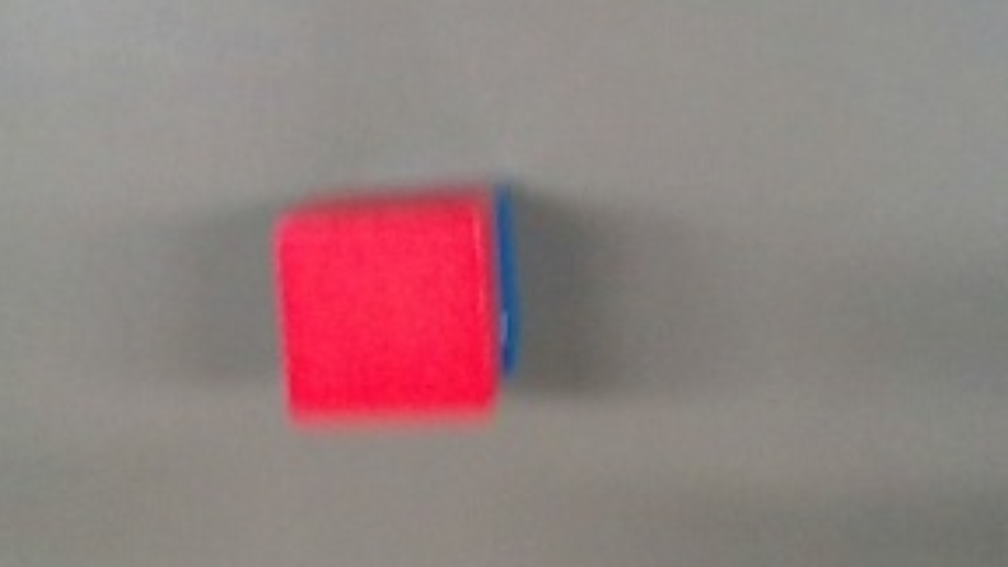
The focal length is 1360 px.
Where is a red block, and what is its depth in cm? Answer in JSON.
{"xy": [390, 309], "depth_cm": 31.7}
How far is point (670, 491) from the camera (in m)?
0.41
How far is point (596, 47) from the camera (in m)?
0.39
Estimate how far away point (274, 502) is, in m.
0.43
